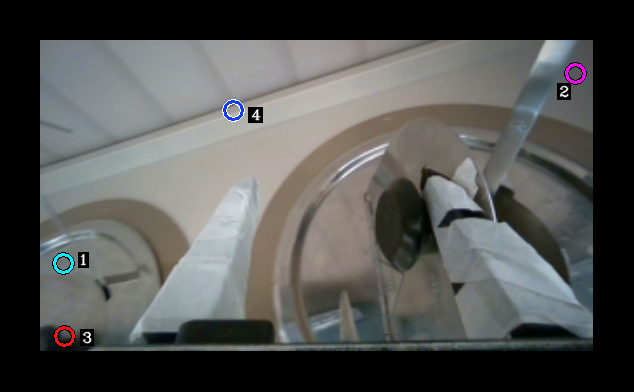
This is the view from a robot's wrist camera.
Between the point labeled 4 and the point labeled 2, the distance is 0.323 m.
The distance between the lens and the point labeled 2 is 0.244 m.
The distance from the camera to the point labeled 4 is 0.295 m.
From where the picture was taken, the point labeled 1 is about 0.276 m away.
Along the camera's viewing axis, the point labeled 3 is 0.234 m out.
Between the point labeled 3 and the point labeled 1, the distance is 0.079 m.
